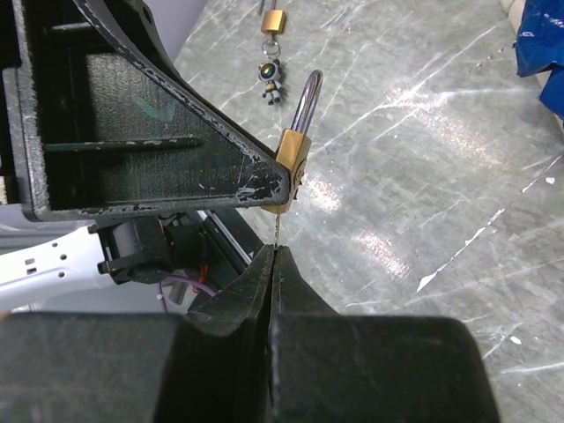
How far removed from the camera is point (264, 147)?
12.9 cm

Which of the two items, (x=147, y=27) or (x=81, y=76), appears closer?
(x=81, y=76)

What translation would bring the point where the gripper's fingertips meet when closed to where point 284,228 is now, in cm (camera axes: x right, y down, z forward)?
(0.0, 0.6, 29.0)

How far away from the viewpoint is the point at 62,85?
0.115m

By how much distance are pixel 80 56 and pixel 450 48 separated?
1.115ft

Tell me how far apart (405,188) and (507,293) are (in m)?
0.133

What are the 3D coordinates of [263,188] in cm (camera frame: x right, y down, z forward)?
(-0.9, -0.8, 12.3)

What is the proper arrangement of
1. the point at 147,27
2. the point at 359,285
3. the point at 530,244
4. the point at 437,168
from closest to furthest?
the point at 147,27
the point at 530,244
the point at 437,168
the point at 359,285

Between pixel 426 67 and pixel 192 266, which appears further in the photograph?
pixel 192 266

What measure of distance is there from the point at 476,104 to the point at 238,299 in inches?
13.00

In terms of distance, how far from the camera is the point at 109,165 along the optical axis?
12.2 centimetres

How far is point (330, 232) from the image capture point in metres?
0.403

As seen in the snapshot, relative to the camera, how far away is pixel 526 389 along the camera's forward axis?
297 mm

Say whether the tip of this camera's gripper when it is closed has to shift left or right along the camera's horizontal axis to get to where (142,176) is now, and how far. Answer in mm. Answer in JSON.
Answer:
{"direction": "left", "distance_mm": 47}

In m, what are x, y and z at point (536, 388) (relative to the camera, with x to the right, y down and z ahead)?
(0.212, 0.153, 0.293)

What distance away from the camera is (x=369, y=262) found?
14.84 inches

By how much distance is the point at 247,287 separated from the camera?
0.315 feet

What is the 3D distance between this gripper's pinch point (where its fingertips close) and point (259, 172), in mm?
42

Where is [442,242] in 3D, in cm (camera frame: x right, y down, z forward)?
(15.1, 3.2, 33.8)

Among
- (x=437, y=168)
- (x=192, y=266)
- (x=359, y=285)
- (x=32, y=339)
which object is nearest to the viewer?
(x=32, y=339)

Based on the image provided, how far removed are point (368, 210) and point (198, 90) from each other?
330 mm

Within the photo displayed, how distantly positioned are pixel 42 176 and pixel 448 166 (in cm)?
33.0

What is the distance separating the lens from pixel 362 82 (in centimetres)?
39.0

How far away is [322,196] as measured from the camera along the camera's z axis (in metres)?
0.411

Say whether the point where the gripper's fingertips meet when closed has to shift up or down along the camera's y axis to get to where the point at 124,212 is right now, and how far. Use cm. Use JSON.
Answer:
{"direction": "up", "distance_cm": 1.7}

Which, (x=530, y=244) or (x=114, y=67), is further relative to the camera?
(x=530, y=244)

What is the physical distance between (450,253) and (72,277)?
1.259 feet
